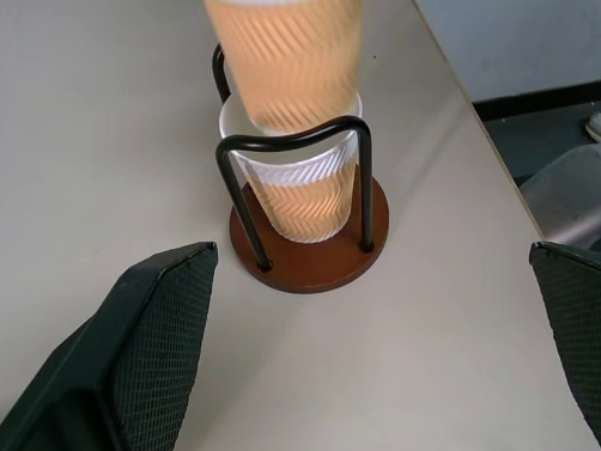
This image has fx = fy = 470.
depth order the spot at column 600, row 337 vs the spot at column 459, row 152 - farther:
the spot at column 459, row 152
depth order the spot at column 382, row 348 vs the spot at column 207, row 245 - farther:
the spot at column 382, row 348
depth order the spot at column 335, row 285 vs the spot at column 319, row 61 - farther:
the spot at column 335, row 285
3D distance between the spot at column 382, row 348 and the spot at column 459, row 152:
153 mm
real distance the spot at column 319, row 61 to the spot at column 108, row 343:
136 mm
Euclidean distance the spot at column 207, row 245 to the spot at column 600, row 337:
76 mm
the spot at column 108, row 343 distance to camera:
65 mm
